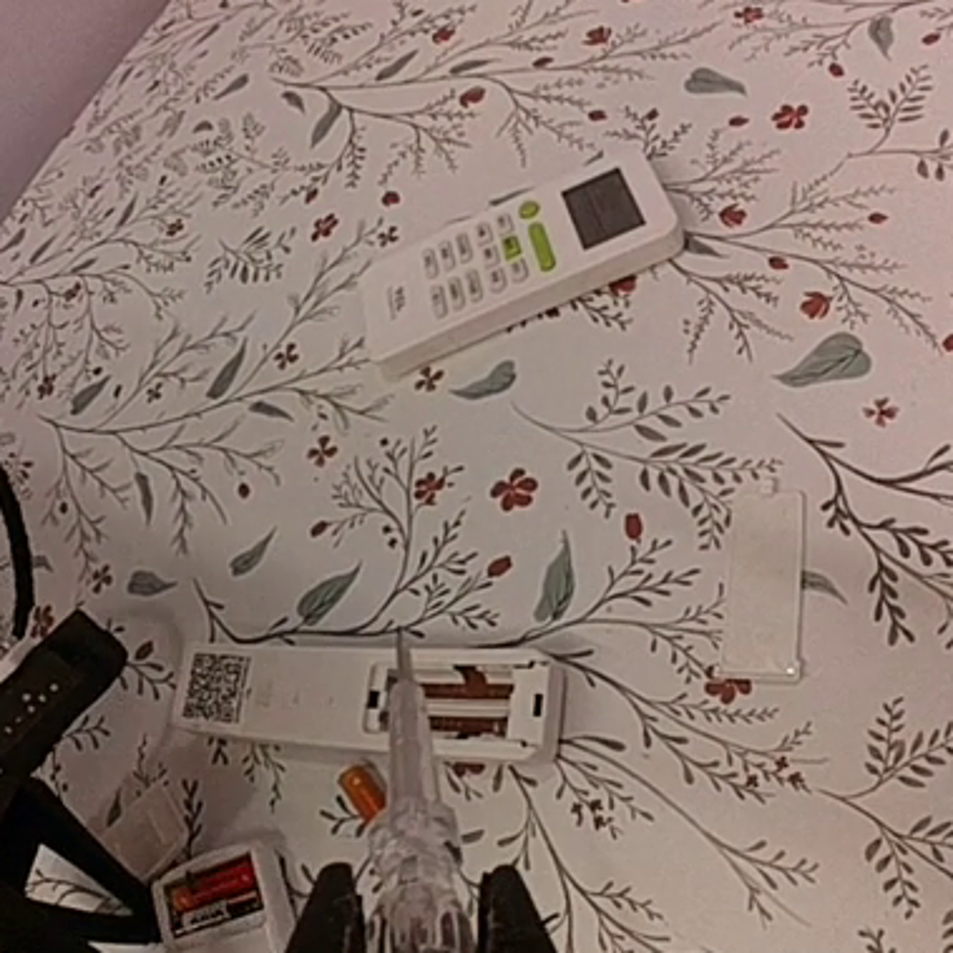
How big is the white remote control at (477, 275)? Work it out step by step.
Real size ≈ 13.4 cm
Opposite edges: (369, 324), (665, 193)
Size in the image = √((665 - 369)² + (324 - 193)²) = 324 px
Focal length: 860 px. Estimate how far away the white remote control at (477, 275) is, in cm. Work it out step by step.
Depth = focal length · real size / size in the image = 860 · 13.4 / 324 = 35.6 cm
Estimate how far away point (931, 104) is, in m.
0.290
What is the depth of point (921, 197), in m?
0.277
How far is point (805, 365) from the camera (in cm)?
27.5
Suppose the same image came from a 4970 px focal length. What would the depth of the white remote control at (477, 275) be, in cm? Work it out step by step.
Depth = focal length · real size / size in the image = 4970 · 13.4 / 324 = 205.5 cm
